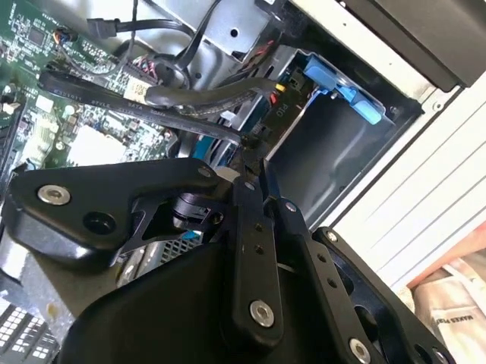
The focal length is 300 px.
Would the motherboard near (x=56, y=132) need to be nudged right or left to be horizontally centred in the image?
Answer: Right.
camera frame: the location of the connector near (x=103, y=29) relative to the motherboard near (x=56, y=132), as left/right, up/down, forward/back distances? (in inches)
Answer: 3.0 inches to the right, then 2.7 inches up, then 2.5 inches back.
